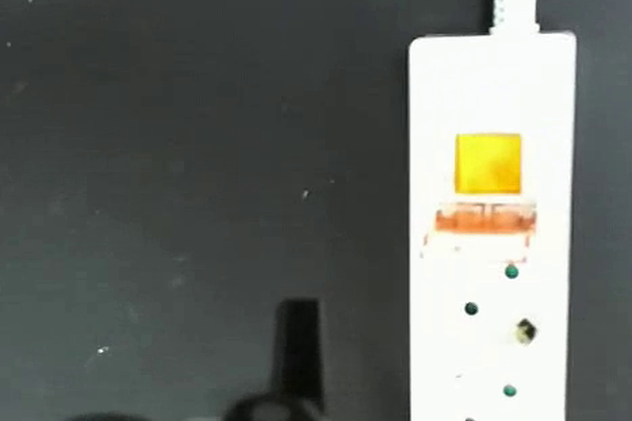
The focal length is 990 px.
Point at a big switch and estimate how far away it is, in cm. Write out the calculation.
Position in the image: (489, 163)
Edge pixels: (455, 164), (521, 164)
Size in the image = 521 - 455 = 66 px
Real size ≈ 2.2 cm
Distance = focal length × real size / size in the image = 990 × 2.2 / 66 = 33.0 cm
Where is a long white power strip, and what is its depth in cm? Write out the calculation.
Position in the image: (491, 80)
Edge pixels: (409, 159), (571, 169)
Size in the image = √((571 - 409)² + (169 - 159)²) = 162 px
Real size ≈ 5.5 cm
Distance = focal length × real size / size in the image = 990 × 5.5 / 162 = 33.6 cm
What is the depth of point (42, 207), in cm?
40.7
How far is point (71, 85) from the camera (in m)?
0.391
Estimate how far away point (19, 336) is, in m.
0.425
